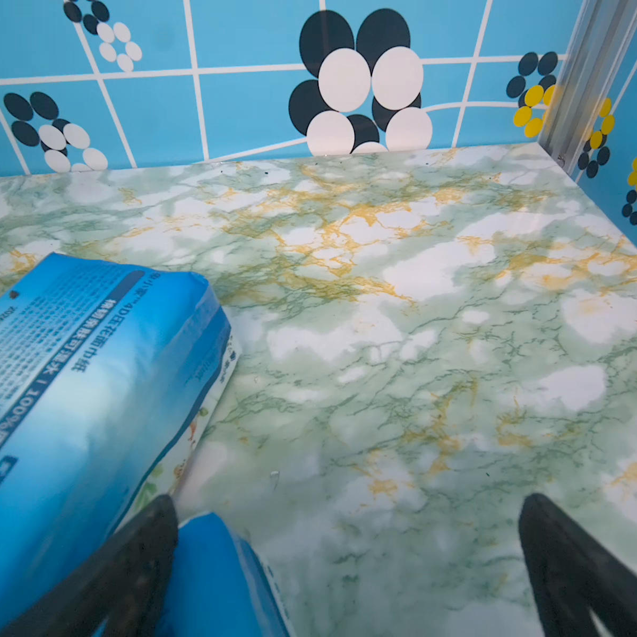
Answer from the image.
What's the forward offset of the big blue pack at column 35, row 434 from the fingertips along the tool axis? 2.3 centimeters
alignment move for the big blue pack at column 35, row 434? 10.0 centimeters left, 0.3 centimeters up
